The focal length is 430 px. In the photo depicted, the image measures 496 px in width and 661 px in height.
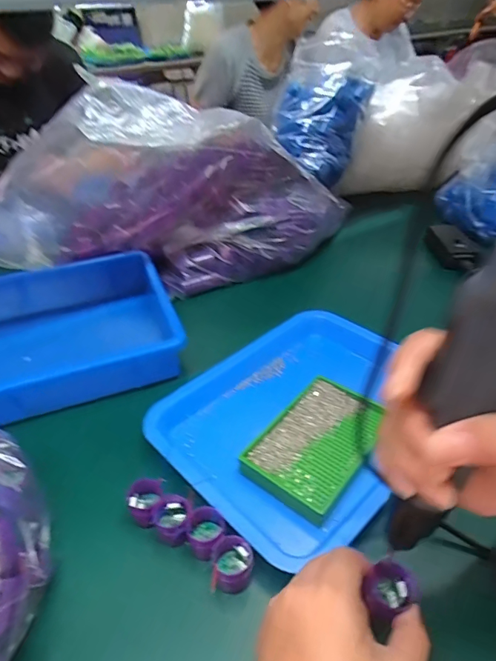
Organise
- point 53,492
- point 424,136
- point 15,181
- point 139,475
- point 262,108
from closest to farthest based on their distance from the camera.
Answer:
point 53,492 → point 139,475 → point 15,181 → point 424,136 → point 262,108

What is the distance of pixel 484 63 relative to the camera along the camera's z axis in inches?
39.01

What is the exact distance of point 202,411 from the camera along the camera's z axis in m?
0.464

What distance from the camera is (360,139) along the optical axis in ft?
2.885

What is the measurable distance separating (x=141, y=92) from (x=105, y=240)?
27.2 centimetres

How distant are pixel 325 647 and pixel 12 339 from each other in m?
0.551

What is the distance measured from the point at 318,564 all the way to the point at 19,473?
0.249m

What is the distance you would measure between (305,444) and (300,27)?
4.089 feet

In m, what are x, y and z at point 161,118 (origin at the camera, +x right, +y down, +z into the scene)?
(-0.143, -0.353, 0.723)

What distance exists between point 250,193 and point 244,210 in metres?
0.031

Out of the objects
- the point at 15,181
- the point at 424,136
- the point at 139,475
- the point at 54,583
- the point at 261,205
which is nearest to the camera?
the point at 54,583

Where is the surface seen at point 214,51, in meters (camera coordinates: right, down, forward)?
(-0.096, -0.805, 1.250)

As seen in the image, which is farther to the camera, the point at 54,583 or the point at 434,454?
the point at 54,583

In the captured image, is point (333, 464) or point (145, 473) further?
point (145, 473)

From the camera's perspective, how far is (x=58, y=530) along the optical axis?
0.370 m

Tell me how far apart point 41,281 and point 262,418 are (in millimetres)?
379

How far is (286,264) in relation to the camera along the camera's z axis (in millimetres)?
706

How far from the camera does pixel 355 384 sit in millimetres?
513

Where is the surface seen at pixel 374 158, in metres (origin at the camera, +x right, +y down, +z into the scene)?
(0.269, -0.367, 0.925)

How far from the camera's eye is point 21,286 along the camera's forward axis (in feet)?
2.019

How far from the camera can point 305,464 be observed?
39.7 cm

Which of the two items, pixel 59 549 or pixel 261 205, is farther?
pixel 261 205

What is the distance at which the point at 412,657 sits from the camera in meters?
0.236
